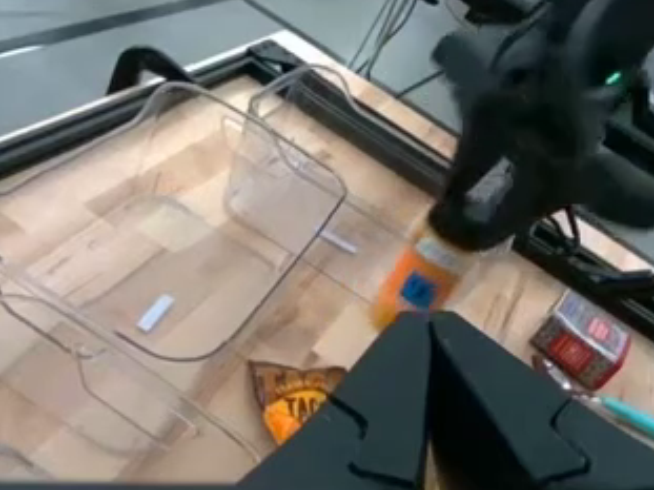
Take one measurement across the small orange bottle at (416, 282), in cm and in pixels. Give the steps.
True size: about 4.0 cm
Edge pixels: (394, 269), (444, 300)
Apparent size = sqrt((444 - 394)^2 + (300 - 269)^2) = 59 px
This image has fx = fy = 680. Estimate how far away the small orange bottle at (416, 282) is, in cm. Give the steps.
Distance = focal length * true size / apparent size = 680 * 4.0 / 59 = 46.1 cm
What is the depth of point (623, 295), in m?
0.773
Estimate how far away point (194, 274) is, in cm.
54.5
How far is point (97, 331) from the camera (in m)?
0.354
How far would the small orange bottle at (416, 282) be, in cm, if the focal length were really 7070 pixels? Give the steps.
Distance = focal length * true size / apparent size = 7070 * 4.0 / 59 = 479.3 cm
